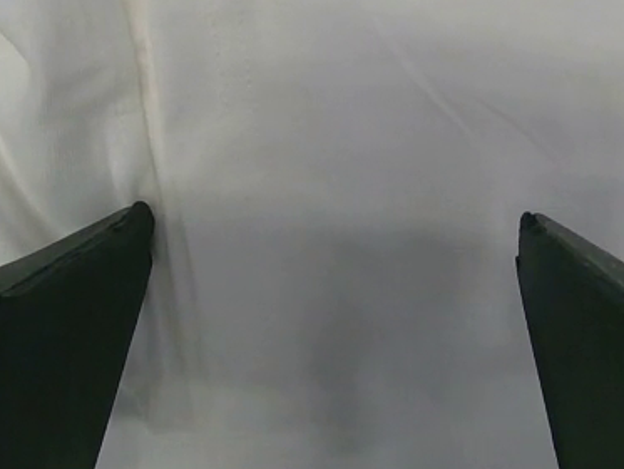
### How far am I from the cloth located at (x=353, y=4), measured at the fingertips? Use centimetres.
5.3

